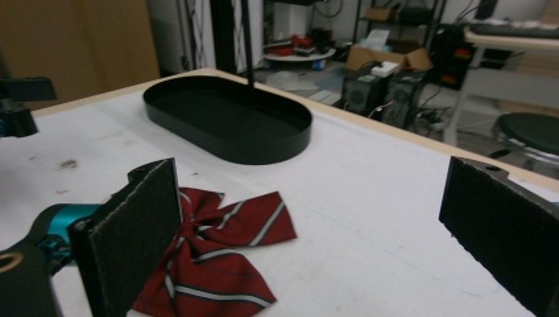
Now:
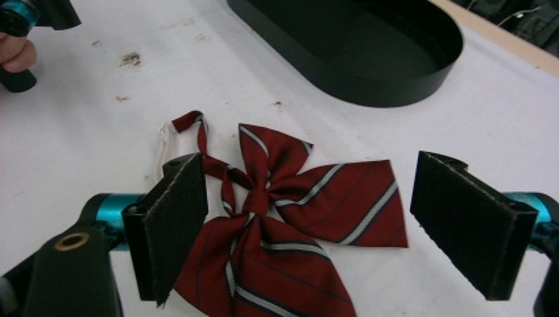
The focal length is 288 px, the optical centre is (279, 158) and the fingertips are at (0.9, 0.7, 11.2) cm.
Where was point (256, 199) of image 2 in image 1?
[185, 229]
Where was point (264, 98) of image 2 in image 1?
[184, 172]
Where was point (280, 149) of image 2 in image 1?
[199, 199]
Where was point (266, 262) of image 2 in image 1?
[196, 266]
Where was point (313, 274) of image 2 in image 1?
[231, 266]
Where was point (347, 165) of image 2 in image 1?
[249, 200]
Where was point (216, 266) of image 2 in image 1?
[157, 280]
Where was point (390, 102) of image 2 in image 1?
[275, 158]
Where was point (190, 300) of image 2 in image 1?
[140, 310]
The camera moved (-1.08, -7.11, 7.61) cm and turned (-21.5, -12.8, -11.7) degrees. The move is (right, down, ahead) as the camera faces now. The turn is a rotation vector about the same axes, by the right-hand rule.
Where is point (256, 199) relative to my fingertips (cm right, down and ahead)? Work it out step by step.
Same point in image 1: (185, 229)
Lens distortion: small
Without the rotation = (185, 229) rotated by (21.5, 12.8, 11.7) degrees = (252, 106)
Disparity in y = 106 − 199 = -93 px
Pixels from centre = 106 − 158 = -52 px
Depth = (focal length × move down − pixels from centre × move ahead) ÷ disparity = (288 × (-7.11) − (-52) × 7.61) ÷ (-93) = (-2047.68 − (-395.72)) ÷ (-93) = -1651.96 ÷ (-93) = 17.8 cm
Right of the camera = (x − centre x) × depth ÷ focal length = (256 − 279) × 17.8 ÷ 288 = -1.4 cm
Down from the camera = (y − centre y) × depth ÷ focal length = (199 − 158) × 17.8 ÷ 288 = 2.5 cm
From the fingertips = (right, down, depth) − fingertips = (-1.4, 2.5, 17.8) − (0.9, 0.7, 11.2) = (-2.3, 1.8, 6.6) cm
Is that point where the fingertips would close? no
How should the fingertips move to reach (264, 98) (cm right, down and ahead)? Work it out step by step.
Same point in image 1: (184, 172)
Lens distortion: small
Without the rotation = (184, 172) rotated by (21.5, 12.8, 11.7) degrees = (258, 49)
Disparity in y = 49 − 98 = -49 px
Pixels from centre = 49 − 158 = -109 px
Depth = (focal length × move down − pixels from centre × move ahead) ÷ disparity = (288 × (-7.11) − (-109) × 7.61) ÷ (-49) = (-2047.68 − (-829.49)) ÷ (-49) = -1218.19 ÷ (-49) = 24.9 cm
Right of the camera = (x − centre x) × depth ÷ focal length = (264 − 279) × 24.9 ÷ 288 = -1.3 cm
Down from the camera = (y − centre y) × depth ÷ focal length = (98 − 158) × 24.9 ÷ 288 = -5.2 cm
From the fingertips = (right, down, depth) − fingertips = (-1.3, -5.2, 24.9) − (0.9, 0.7, 11.2) = (-2.2, -5.9, 13.7) cm
Is that point where the fingertips would close? no
